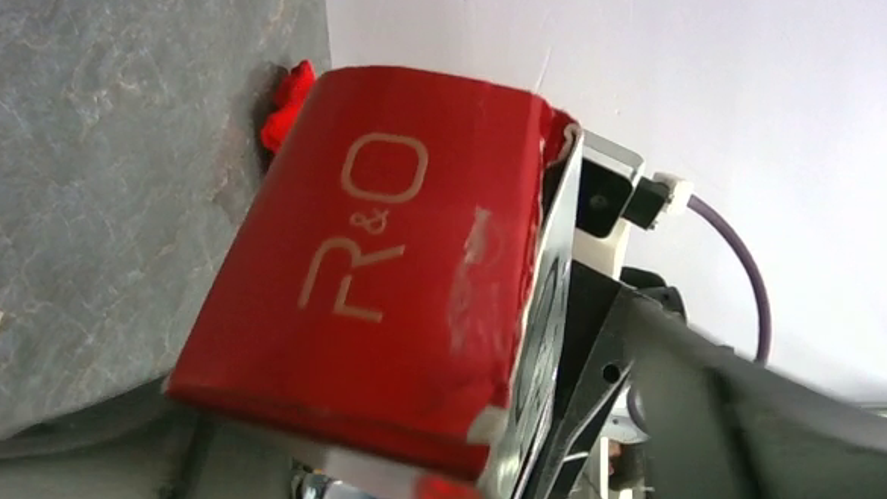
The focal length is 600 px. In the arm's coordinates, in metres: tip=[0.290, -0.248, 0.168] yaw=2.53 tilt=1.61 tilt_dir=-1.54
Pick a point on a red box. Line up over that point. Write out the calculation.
Red box: at (361, 325)
Going straight down, the gripper lands: left of the image
Error right in the image ~ -0.023 m (measured in the arm's xy plane; from this camera angle, the point appears right of the landing spot)
Error up in the image ~ -0.064 m
Image right, in the arm's axes = (cos(yaw), sin(yaw)) = (cos(2.53), sin(2.53)) = (-0.819, 0.574)
Image up, in the arm's axes = (-sin(yaw), cos(yaw)) = (-0.574, -0.819)
Move = error right * image right + error up * image up = -0.023 * (-0.819, 0.574) + (-0.064) * (-0.574, -0.819) = (0.056, 0.039) m
Target = tip + move = (0.290, -0.248) + (0.056, 0.039) = (0.346, -0.209) m
Length of the move = sqrt(0.056**2 + 0.039**2) = 0.068 m
Lined up to begin with (within 0.02 m)? 0.068 >= 0.02, so no
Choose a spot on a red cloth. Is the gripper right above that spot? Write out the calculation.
Red cloth: at (293, 87)
Going straight down, the gripper lands: left of the image
Error right in the image ~ -0.074 m (measured in the arm's xy plane; from this camera angle, the point appears right of the landing spot)
Error up in the image ~ 0.370 m
Image right, in the arm's axes = (cos(yaw), sin(yaw)) = (cos(2.53), sin(2.53)) = (-0.819, 0.574)
Image up, in the arm's axes = (-sin(yaw), cos(yaw)) = (-0.574, -0.819)
Move = error right * image right + error up * image up = -0.074 * (-0.819, 0.574) + 0.370 * (-0.574, -0.819) = (-0.152, -0.346) m
Target = tip + move = (0.290, -0.248) + (-0.152, -0.346) = (0.138, -0.594) m
Length of the move = sqrt((-0.152)**2 + (-0.346)**2) = 0.378 m
Lined up (within 0.02 m)? 0.378 >= 0.02, so no
